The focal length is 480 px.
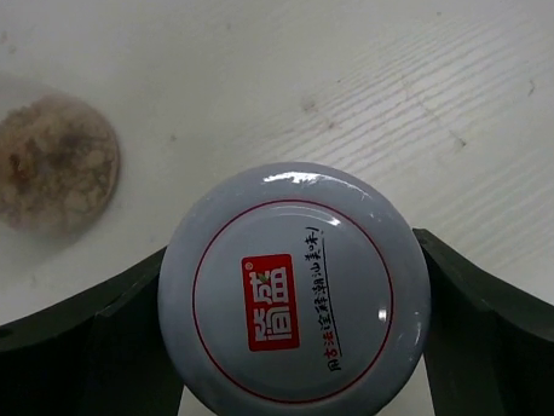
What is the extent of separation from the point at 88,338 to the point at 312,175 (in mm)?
52

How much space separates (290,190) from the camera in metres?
0.102

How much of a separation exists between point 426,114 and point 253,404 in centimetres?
14.1

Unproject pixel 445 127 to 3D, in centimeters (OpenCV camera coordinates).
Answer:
(7.1, -3.4, 19.3)

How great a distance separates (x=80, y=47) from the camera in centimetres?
22.3

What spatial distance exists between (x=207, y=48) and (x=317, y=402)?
164mm

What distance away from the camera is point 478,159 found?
0.190 meters

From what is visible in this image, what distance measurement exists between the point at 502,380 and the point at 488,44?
0.164 metres

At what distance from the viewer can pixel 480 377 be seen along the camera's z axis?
0.261 feet

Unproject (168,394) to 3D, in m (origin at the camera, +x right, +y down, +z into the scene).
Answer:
(-0.025, 0.044, 0.117)

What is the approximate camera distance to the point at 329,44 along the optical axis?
202mm

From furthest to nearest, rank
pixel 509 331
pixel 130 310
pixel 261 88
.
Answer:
pixel 261 88 > pixel 130 310 > pixel 509 331

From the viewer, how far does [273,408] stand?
0.098 meters

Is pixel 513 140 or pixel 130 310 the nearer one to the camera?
pixel 130 310

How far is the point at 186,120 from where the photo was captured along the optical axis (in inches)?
8.36

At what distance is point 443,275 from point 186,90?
15.0 centimetres

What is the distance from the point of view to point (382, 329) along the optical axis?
9.7cm

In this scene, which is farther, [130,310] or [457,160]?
[457,160]

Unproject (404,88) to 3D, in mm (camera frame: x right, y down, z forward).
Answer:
(54, -51, 196)

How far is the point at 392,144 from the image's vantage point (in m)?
0.196

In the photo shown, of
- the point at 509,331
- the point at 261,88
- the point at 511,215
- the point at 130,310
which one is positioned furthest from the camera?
the point at 261,88

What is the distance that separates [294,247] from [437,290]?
0.116ft
